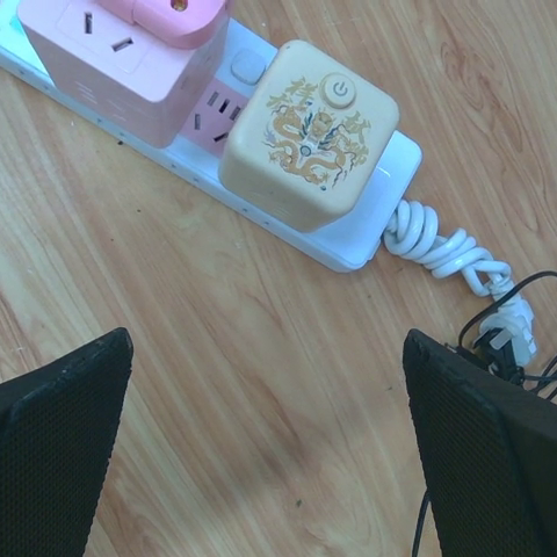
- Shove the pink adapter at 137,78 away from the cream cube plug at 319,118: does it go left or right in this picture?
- left
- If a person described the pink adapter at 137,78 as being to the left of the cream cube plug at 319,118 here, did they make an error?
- no
